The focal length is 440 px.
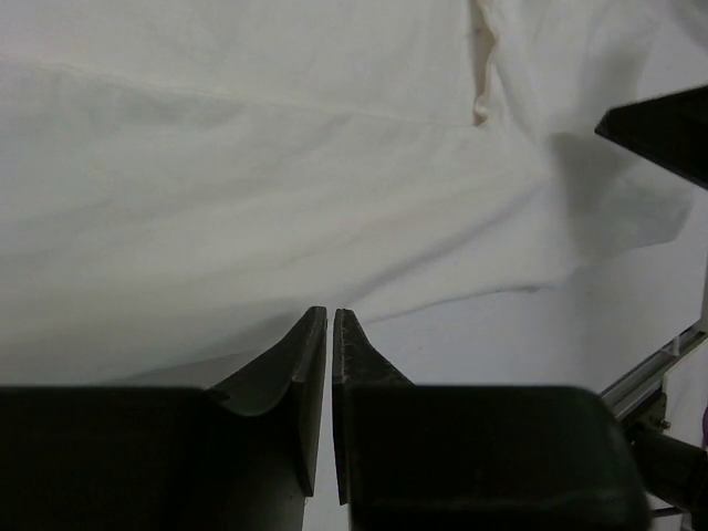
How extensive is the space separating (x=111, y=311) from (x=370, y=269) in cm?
11.5

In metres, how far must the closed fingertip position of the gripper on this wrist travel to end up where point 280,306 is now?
0.043

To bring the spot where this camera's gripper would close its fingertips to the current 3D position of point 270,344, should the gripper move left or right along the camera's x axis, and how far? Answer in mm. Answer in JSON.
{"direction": "left", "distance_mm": 27}

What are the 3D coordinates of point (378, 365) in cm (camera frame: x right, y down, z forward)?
(0.7, 2.1, 9.3)

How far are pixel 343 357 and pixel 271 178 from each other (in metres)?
0.102

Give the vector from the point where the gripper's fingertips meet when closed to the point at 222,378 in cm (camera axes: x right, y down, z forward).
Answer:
(-4.4, 2.7, 2.5)

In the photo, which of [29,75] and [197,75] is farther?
[197,75]

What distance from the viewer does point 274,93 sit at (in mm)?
171

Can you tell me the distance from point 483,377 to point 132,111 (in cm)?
25.1

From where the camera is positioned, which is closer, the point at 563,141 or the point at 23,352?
the point at 23,352

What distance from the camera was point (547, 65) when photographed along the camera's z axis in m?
0.281

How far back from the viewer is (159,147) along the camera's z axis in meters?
0.149

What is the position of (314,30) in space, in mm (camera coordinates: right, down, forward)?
(-13, -99, 178)

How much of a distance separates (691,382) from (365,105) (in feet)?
2.126

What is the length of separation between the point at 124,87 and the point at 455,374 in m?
0.226

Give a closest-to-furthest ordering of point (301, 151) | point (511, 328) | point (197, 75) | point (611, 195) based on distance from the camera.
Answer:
point (197, 75) < point (301, 151) < point (511, 328) < point (611, 195)

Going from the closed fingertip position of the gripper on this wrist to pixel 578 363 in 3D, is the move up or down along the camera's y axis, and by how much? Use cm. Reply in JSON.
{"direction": "down", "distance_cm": 6.4}

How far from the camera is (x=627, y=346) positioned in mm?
438

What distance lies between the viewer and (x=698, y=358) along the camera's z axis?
1.952 feet

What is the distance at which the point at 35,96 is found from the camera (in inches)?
4.98

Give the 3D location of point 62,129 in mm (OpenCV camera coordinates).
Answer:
(-87, -43, 131)

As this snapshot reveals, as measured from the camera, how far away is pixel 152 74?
0.472 feet

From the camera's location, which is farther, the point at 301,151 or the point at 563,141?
the point at 563,141

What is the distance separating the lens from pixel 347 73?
7.48 inches

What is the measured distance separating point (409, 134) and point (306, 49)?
67mm

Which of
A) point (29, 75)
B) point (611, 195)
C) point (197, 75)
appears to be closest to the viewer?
point (29, 75)

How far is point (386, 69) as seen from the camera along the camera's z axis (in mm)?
203
